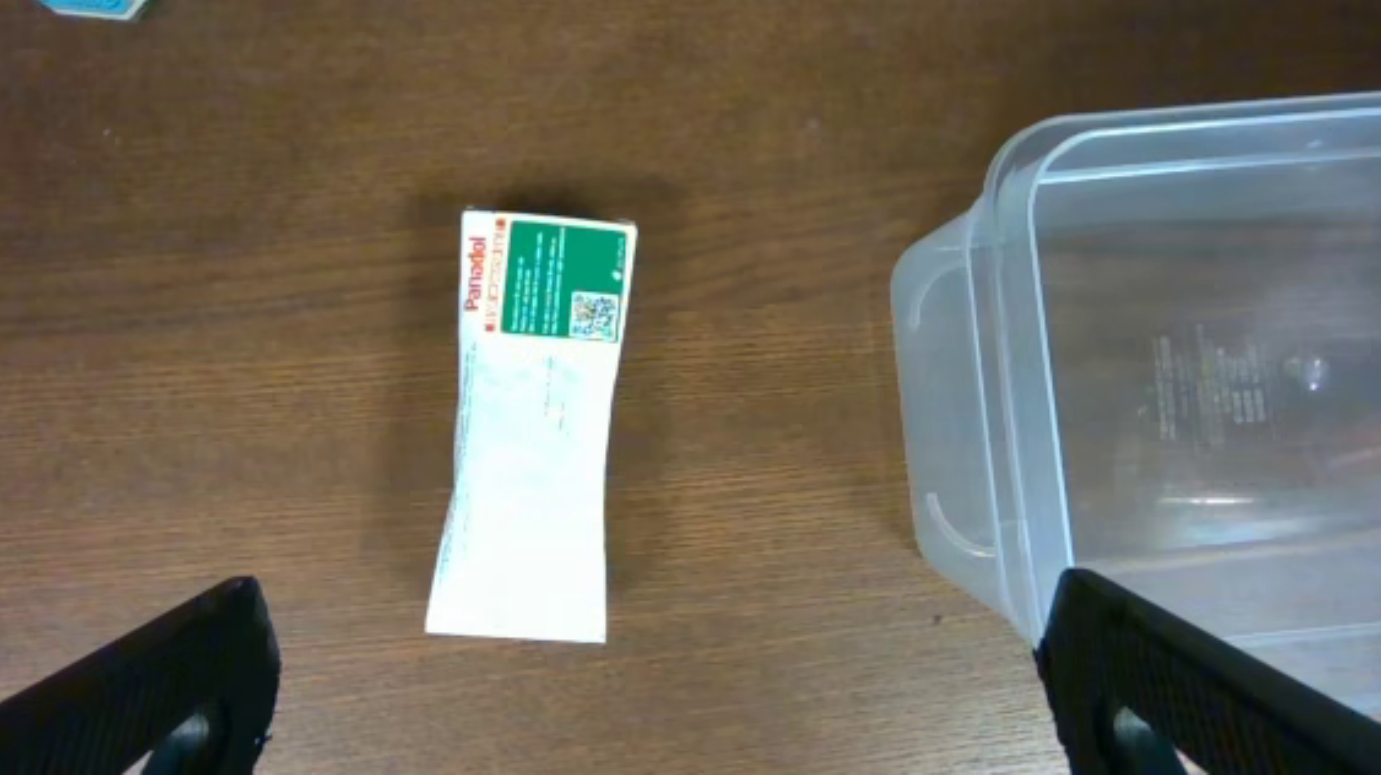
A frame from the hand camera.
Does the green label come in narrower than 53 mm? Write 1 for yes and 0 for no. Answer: 1
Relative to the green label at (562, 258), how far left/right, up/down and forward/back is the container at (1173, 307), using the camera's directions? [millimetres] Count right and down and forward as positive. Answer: +206, +13, +43
